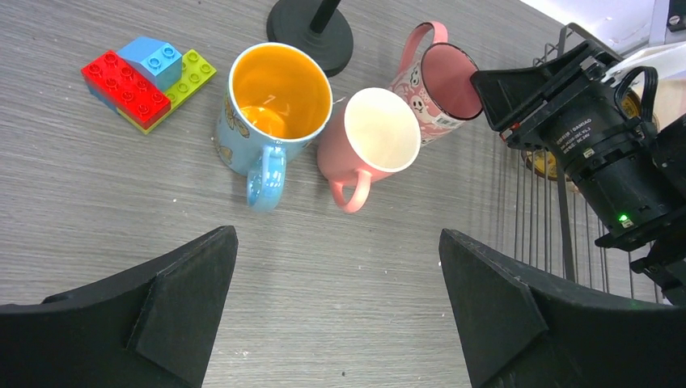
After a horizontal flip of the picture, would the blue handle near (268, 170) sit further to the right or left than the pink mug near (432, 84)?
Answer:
Right.
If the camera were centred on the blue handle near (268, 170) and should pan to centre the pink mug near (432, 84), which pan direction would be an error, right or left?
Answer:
Left.
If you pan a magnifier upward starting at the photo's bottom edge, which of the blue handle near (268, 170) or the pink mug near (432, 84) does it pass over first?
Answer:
The blue handle.
